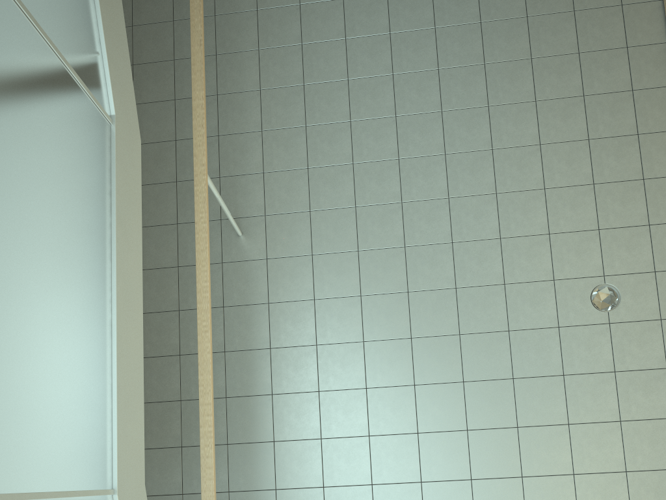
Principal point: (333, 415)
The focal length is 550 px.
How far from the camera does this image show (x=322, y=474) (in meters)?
3.69

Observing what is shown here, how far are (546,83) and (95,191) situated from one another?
3.30 metres

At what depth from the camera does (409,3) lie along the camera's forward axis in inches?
158

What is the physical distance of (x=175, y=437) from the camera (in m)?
3.82

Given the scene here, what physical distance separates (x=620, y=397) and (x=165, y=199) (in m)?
3.43

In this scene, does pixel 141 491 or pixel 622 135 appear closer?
pixel 141 491

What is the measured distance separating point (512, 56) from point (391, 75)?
33.5 inches

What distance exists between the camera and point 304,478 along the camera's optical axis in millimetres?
3700

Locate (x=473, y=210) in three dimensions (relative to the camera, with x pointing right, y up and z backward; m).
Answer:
(0.97, 1.41, -3.79)

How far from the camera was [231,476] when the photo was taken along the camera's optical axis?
3.75 metres

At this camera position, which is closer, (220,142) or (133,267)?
(133,267)

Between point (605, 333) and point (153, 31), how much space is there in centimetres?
398

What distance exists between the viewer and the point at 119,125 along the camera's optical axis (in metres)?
2.33

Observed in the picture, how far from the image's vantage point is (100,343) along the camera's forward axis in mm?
2091

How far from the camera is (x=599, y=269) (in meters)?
3.67

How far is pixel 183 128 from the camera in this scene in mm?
4076

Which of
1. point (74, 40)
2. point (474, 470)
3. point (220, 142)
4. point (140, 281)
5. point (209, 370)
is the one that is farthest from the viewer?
point (220, 142)

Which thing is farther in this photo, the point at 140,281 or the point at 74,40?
the point at 140,281

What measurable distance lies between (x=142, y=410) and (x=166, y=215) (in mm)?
2204

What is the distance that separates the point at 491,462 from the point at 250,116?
3.01 metres

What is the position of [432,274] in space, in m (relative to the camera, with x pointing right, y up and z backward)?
(0.68, 0.96, -3.77)

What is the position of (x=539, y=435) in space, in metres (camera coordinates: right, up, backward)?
(1.34, -0.13, -3.59)

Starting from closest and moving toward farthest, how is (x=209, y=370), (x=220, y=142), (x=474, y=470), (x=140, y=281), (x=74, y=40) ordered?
(x=74, y=40) < (x=140, y=281) < (x=209, y=370) < (x=474, y=470) < (x=220, y=142)
